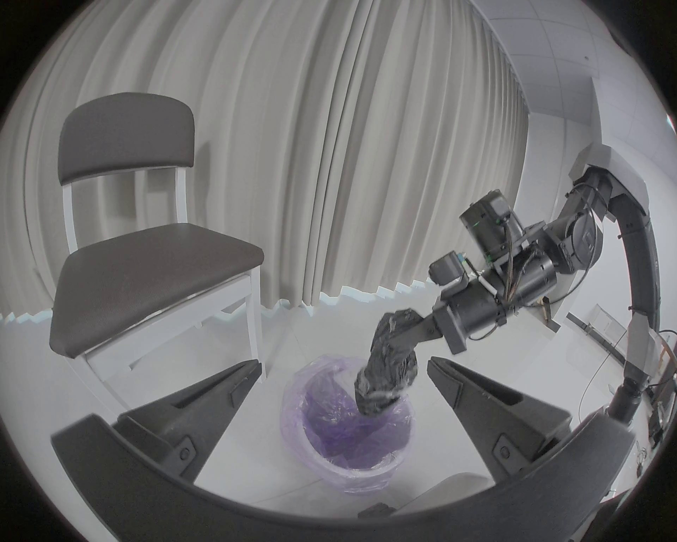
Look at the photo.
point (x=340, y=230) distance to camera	85.6 centimeters
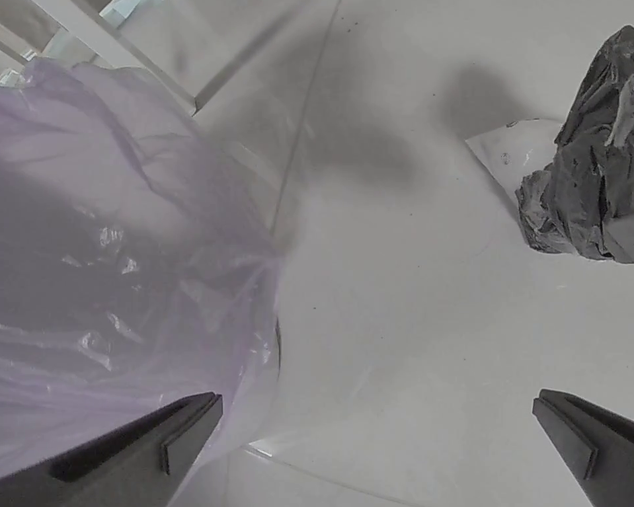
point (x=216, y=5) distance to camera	47.6 centimeters
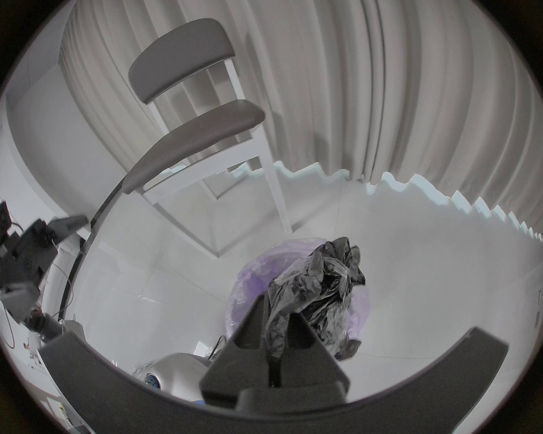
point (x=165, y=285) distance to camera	57.1 centimeters
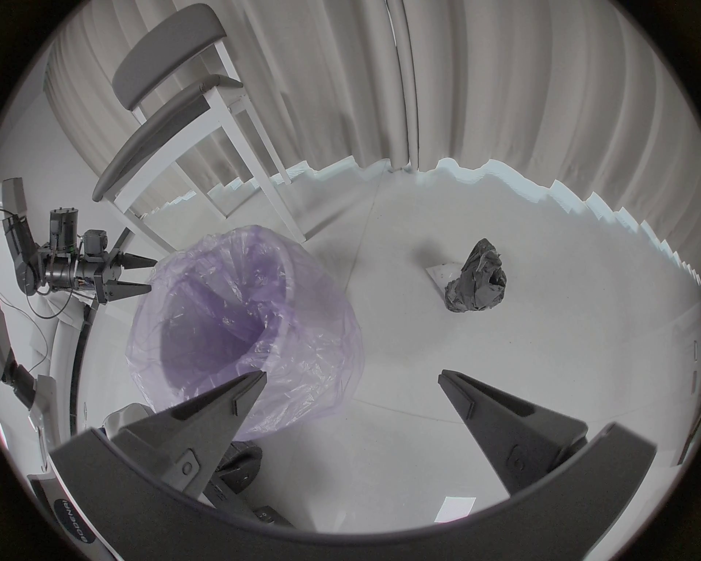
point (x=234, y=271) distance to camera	24.5 centimeters
